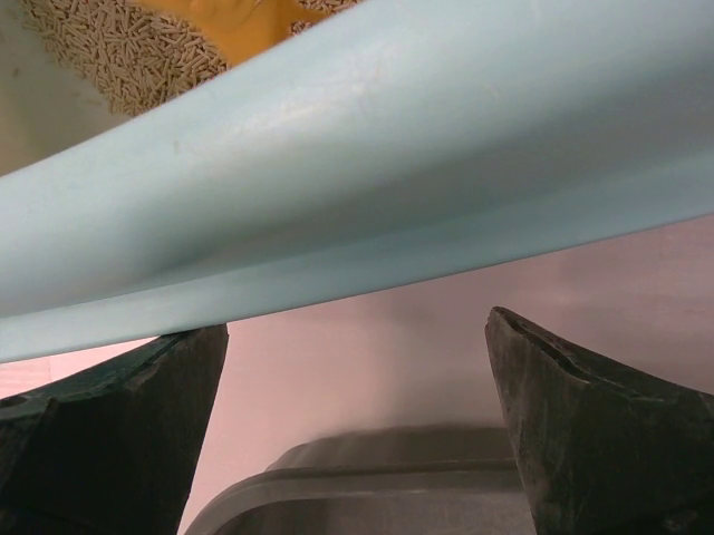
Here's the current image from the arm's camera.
Operator: How far should the end effector advance along its axis to be level with the yellow scoop at pixel column 243, row 28? Report lengths in cm.
Robot: approximately 11 centimeters
Operator: How far sideways must you move the gripper to be aligned with the litter box at pixel column 417, row 139? Report lengths in cm.
Robot: 1 centimeter to the right
Operator: Distance, please: fingertips to the dark grey plastic tray at pixel column 435, row 479. Report lengths in cm.
Robot: approximately 6 centimeters
